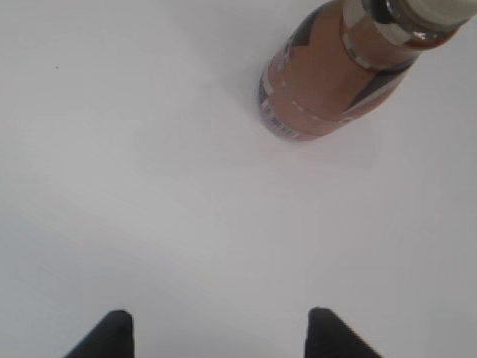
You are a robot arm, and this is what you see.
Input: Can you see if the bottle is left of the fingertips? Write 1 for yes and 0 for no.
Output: 0
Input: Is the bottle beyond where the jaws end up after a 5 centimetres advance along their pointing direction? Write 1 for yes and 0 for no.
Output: 1
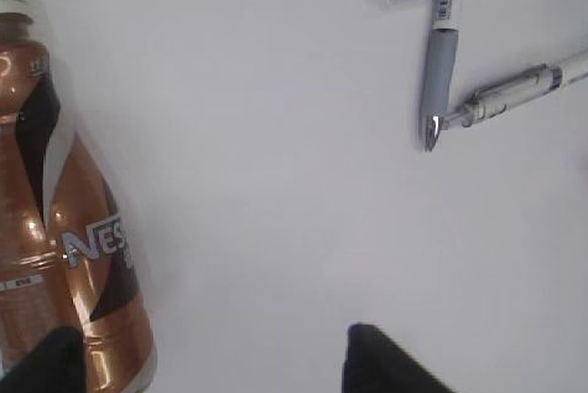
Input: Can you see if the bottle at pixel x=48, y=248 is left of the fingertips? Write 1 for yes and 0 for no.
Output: 1
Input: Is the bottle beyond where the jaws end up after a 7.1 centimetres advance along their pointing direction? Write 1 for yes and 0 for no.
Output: 1
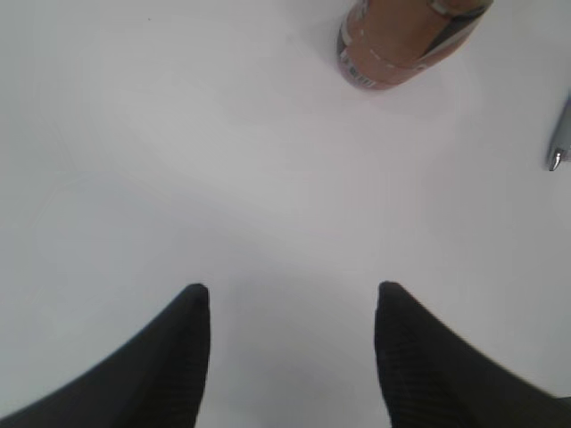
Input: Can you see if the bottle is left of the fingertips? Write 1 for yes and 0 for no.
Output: 0
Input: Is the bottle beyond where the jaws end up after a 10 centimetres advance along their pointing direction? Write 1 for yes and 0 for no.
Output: 1
